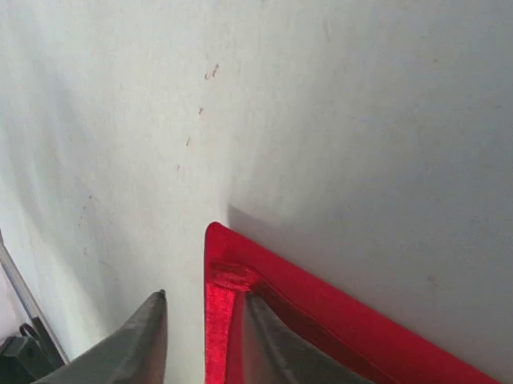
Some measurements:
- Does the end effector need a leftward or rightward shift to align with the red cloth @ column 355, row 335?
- Right, judging by the image.
